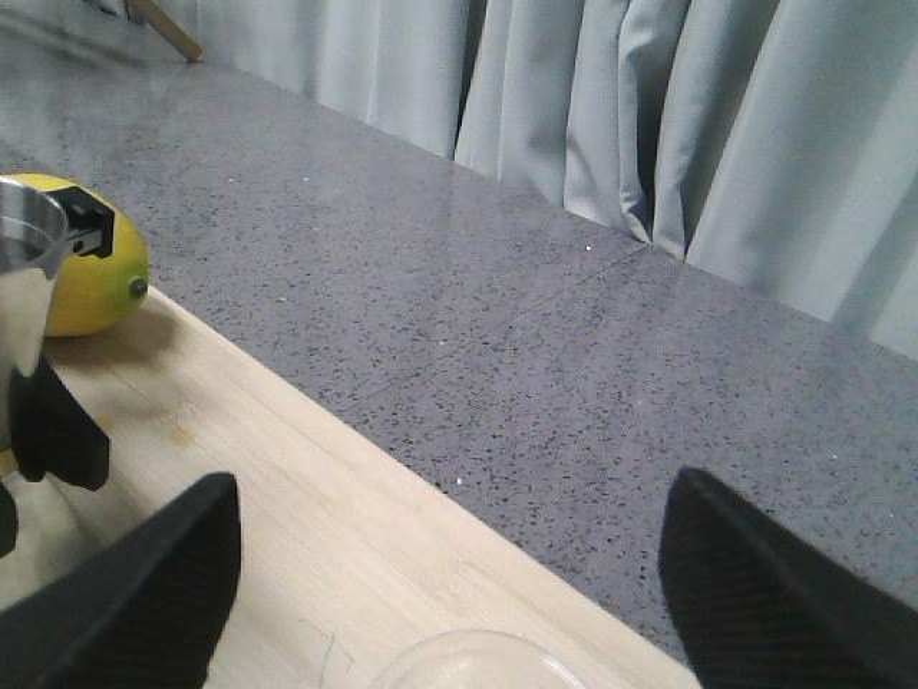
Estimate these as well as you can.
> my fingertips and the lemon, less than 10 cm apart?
no
